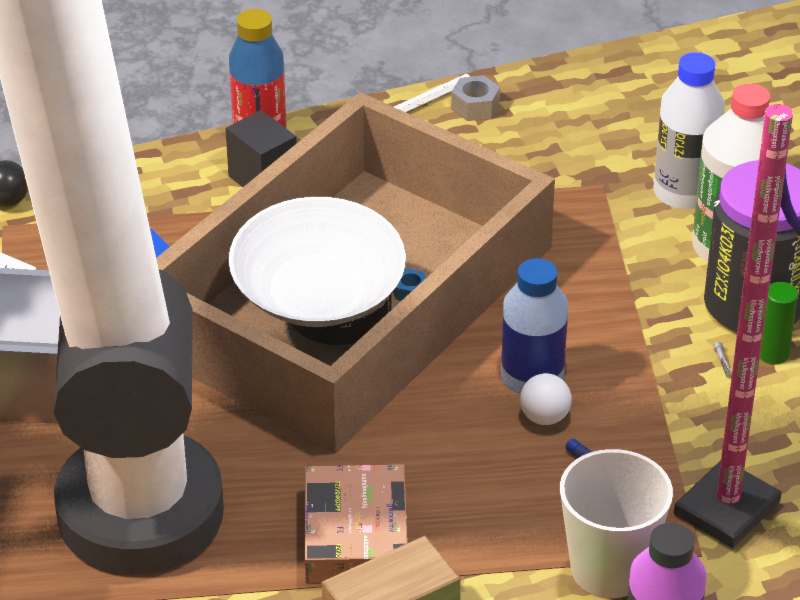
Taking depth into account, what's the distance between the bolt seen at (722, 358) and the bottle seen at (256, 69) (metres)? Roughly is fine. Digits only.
0.5

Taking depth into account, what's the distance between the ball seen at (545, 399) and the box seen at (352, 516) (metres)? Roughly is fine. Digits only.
0.2

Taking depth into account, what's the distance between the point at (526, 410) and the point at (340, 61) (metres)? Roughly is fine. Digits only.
1.5

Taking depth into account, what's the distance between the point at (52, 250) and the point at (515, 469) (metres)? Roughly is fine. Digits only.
0.4

